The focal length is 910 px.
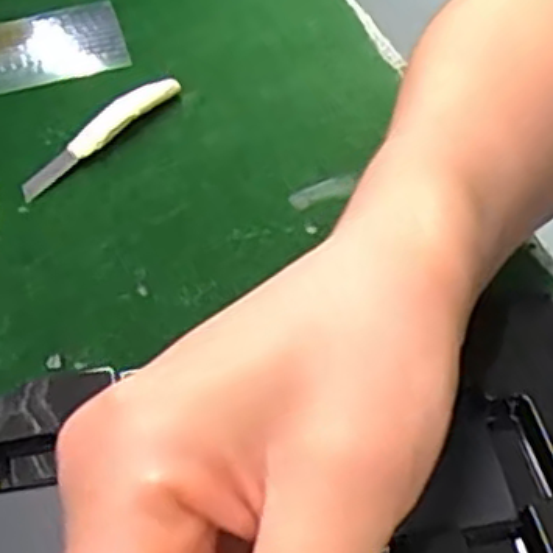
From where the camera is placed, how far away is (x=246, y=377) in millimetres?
165

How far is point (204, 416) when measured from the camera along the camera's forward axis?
0.158 m

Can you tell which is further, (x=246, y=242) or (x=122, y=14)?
(x=122, y=14)

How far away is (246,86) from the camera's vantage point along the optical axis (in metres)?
0.410

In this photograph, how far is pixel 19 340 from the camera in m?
0.318

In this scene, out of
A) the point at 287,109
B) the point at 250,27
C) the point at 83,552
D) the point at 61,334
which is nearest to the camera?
the point at 83,552

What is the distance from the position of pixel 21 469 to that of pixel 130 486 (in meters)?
0.142

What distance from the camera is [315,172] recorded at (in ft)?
1.209

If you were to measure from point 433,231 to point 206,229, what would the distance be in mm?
160

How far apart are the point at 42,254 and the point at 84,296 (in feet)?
0.097

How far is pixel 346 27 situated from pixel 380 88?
0.048 metres

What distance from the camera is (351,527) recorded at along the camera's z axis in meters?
0.157

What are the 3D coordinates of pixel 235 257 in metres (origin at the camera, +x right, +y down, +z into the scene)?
(-0.015, -0.007, 0.342)

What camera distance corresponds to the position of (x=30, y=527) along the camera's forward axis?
26.4 cm

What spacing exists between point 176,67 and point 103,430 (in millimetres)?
290

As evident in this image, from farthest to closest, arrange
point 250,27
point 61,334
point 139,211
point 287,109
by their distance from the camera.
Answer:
point 250,27, point 287,109, point 139,211, point 61,334

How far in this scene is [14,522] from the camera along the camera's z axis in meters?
0.266

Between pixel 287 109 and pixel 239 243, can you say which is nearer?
pixel 239 243

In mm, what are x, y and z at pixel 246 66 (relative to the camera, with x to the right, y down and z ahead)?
(-14, -98, 419)

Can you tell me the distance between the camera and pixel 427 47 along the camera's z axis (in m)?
0.344

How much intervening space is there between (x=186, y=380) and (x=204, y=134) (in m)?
0.241

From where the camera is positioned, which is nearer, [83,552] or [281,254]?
[83,552]

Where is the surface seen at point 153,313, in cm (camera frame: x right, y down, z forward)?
(-4.4, 1.3, 32.5)
